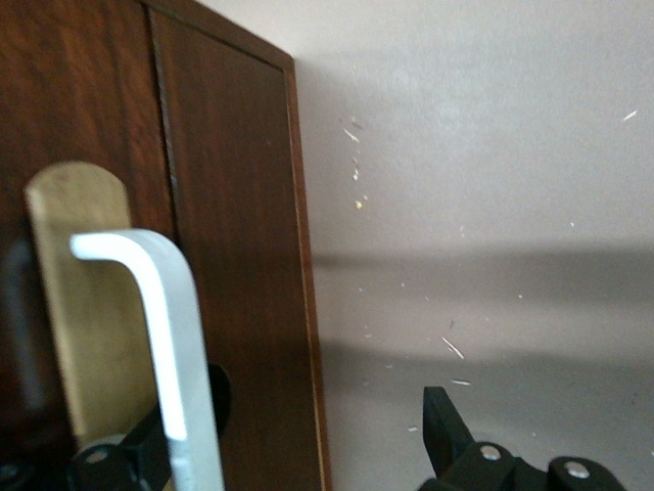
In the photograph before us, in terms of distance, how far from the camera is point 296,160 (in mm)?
242

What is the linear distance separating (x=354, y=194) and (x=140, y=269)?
0.513ft

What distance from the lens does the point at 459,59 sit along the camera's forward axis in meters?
0.21

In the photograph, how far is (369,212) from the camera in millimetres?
240

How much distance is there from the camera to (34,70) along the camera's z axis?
0.341 ft

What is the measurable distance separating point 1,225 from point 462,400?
235 millimetres

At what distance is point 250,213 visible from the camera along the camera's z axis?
0.645 feet

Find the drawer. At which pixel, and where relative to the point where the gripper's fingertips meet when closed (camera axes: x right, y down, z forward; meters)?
(220, 256), offset (-0.038, -0.059, 0.010)

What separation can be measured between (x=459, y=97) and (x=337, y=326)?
15.5 cm

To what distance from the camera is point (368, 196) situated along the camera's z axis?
9.36 inches

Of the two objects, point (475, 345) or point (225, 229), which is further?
point (475, 345)

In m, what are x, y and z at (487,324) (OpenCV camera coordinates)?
(0.090, 0.043, 0.225)

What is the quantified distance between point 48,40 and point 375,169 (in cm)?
16.3

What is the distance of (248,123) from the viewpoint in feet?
0.64

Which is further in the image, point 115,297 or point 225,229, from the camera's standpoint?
point 225,229

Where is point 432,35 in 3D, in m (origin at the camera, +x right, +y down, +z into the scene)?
(0.055, -0.114, 0.209)

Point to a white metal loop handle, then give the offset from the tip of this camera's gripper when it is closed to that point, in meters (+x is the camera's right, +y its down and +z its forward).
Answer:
[164,338], offset (-0.033, -0.039, -0.061)

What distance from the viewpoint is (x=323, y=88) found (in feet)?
0.78

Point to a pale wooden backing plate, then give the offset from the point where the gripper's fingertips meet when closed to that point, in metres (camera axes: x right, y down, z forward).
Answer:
[87,307], offset (-0.059, -0.046, -0.052)

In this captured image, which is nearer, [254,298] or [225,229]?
[225,229]
